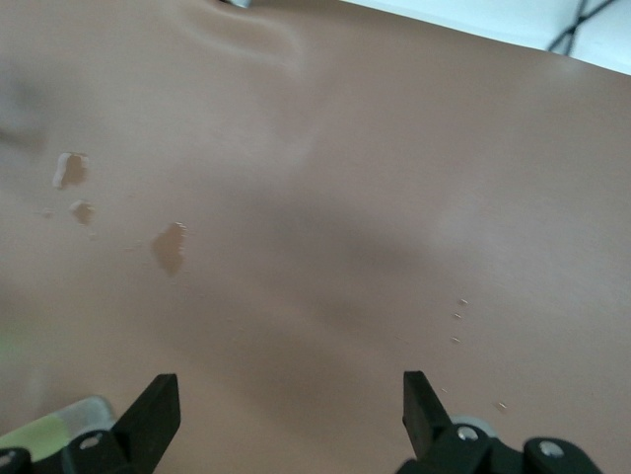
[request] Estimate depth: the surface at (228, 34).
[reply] about 61.6 cm
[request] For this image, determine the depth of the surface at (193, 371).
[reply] about 62.7 cm
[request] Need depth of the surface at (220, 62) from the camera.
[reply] about 62.1 cm
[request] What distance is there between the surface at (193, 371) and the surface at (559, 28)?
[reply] about 70.6 cm
